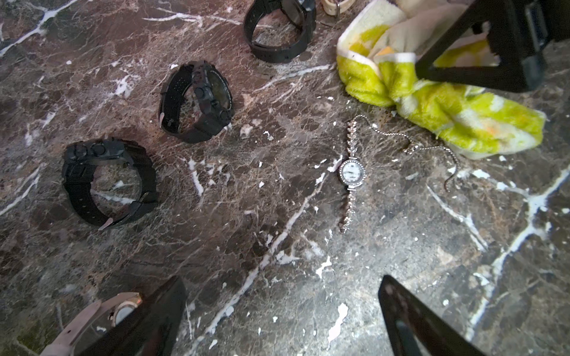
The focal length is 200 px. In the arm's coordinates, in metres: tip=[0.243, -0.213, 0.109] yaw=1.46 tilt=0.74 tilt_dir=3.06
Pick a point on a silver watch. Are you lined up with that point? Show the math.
Silver watch: at (352, 172)
Spot straight below the gripper: (283, 259)
Error right in the image: about 0.070 m
Error up in the image: about 0.076 m
Image right, in the arm's axes = (cos(yaw), sin(yaw)) = (cos(1.46), sin(1.46)) = (0.111, 0.994)
Image up, in the arm's axes = (-sin(yaw), cos(yaw)) = (-0.994, 0.111)
Move = error right * image right + error up * image up = 0.070 * (0.111, 0.994) + 0.076 * (-0.994, 0.111) = (-0.068, 0.078) m
Goal = tip + move = (0.243, -0.213) + (-0.068, 0.078) = (0.175, -0.135) m
Distance to move = sqrt((-0.068)^2 + 0.078^2) = 0.103 m
Lined up (within 0.02 m)? 0.103 >= 0.02, so no
